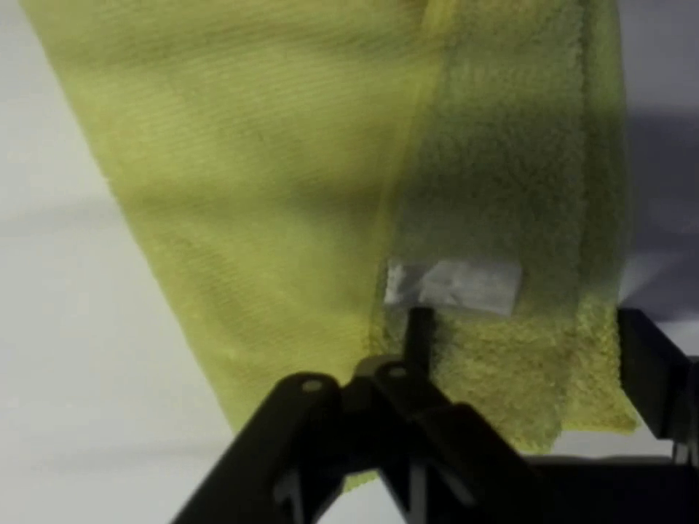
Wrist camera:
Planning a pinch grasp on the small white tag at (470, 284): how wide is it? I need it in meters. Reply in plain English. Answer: To fit around the small white tag at (470, 284), the fingers should spread 0.014 meters.
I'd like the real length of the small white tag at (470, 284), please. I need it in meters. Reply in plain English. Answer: Along its longest axis, the small white tag at (470, 284) measures 0.038 meters.
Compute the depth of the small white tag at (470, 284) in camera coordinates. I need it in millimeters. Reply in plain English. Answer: Looking through the camera, the small white tag at (470, 284) is about 154 millimeters away.
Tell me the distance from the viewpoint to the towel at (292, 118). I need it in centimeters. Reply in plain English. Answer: The distance from the camera to the towel at (292, 118) is 14.1 centimeters.
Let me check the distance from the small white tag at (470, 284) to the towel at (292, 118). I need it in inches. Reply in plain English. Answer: The small white tag at (470, 284) and the towel at (292, 118) are 2.6 inches apart.
